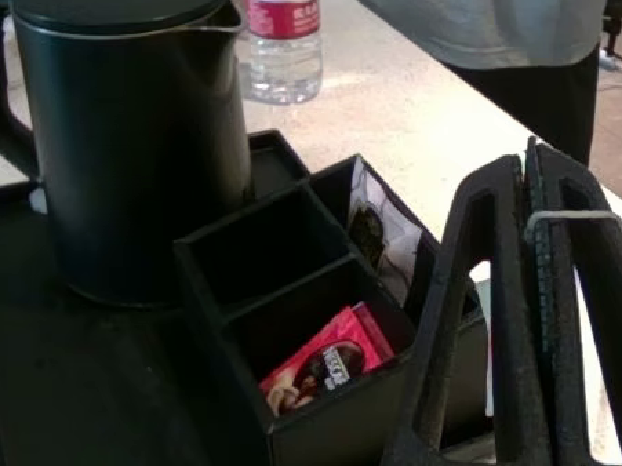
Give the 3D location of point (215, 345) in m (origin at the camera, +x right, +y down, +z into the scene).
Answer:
(-0.047, 0.059, 0.486)

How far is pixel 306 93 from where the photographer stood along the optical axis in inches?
31.91

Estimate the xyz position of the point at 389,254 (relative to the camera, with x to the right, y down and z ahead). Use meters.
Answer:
(0.046, 0.012, 0.500)

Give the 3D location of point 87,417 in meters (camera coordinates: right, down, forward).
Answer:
(-0.119, 0.100, 0.518)

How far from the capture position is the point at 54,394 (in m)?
0.534

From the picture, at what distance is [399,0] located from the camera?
100.4cm

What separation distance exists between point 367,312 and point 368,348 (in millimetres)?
27

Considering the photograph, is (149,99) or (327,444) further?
(149,99)

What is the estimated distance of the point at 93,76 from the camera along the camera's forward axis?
510mm

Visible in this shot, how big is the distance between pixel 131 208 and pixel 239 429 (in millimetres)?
151

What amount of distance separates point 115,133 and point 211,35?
78 mm

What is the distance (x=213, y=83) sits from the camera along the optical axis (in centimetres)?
53.8

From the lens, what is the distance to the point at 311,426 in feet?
1.391

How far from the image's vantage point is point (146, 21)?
0.497m

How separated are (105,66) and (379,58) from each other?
43.0cm

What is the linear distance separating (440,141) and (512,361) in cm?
66.7

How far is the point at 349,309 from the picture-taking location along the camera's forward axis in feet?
1.604

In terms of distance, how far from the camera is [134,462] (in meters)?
0.489
